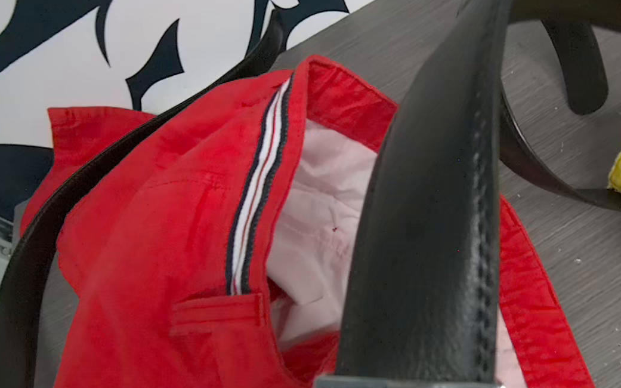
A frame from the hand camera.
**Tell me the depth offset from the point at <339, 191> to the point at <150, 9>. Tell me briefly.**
The point at <150, 9> sits 21.6 cm further back.

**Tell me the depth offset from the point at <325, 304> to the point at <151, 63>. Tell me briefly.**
The point at <151, 63> sits 26.4 cm further back.

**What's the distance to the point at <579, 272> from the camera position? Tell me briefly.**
It's 25.8 cm away.

